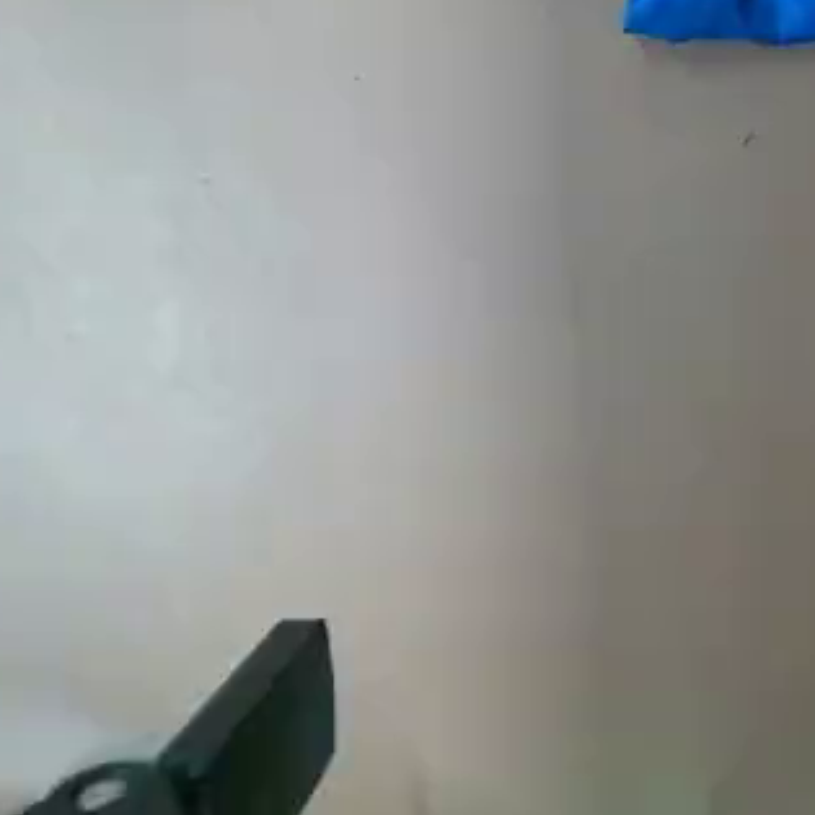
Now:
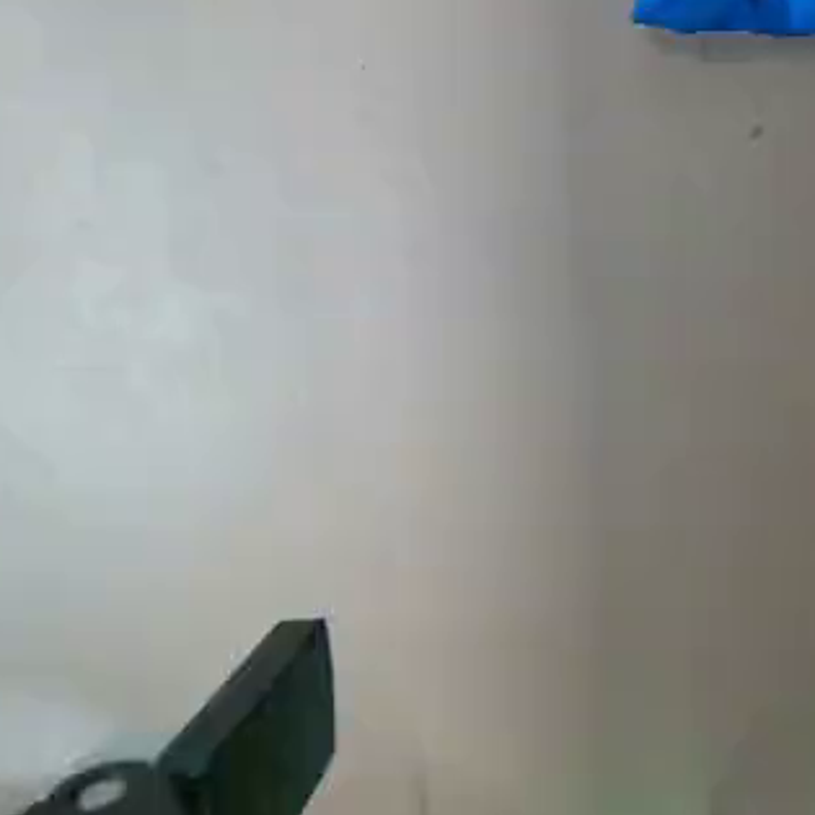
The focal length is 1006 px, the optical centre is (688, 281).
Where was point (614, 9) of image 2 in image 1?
[603, 20]
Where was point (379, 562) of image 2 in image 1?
[376, 573]
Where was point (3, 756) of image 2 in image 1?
[3, 770]
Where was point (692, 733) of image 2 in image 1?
[690, 741]
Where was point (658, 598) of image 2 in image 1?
[655, 606]
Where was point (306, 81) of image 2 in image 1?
[299, 94]
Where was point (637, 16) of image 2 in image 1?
[627, 27]
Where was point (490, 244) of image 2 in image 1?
[484, 254]
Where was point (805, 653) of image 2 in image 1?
[803, 660]
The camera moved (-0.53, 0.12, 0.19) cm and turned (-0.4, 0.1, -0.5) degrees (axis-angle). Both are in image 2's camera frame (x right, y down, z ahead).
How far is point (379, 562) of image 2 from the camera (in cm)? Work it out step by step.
Match in image 1: (376, 573)
Lens distortion: small
Corrected for the turn = (376, 573) rotated by (0.4, -0.1, 0.5) degrees = (372, 563)
Shift in x = 372 - 379 = -7 px, too small to triangulate
Depth by eye ≈ 64.3 cm
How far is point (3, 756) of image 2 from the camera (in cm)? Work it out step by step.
Match in image 1: (3, 770)
Lens distortion: small
Corrected for the turn = (3, 770) rotated by (0.4, -0.1, 0.5) degrees = (-1, 756)
Shift in x = -1 - 3 = -4 px, too small to triangulate
Depth by eye ≈ 68.5 cm
